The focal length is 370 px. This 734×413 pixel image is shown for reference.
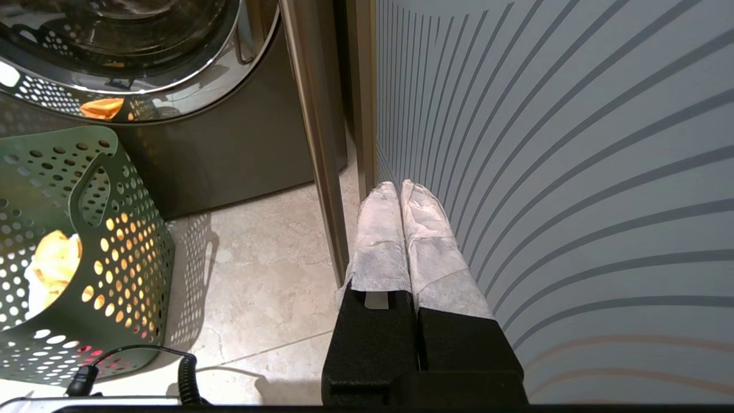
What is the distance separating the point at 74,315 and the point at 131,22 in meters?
0.448

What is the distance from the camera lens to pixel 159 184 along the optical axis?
2.623ft

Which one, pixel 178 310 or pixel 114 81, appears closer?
pixel 114 81

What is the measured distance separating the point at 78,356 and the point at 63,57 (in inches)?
18.25

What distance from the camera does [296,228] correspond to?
0.881m

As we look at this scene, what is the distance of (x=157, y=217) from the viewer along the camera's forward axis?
2.524ft

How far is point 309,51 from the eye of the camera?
26.2cm

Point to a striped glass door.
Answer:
[573,172]

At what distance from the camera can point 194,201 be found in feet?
2.830

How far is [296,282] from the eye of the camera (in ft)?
2.610

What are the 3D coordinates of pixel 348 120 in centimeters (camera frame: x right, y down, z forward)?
(-4.7, -21.2, 90.9)

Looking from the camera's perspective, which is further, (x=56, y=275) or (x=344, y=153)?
(x=344, y=153)

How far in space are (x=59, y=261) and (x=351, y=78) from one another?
0.639m

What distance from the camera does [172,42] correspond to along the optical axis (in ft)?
2.070

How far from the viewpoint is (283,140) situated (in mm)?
809

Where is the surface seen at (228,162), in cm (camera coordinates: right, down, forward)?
(-30.3, -9.6, 80.5)

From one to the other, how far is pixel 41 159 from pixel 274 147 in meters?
0.426

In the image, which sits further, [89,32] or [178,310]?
[178,310]
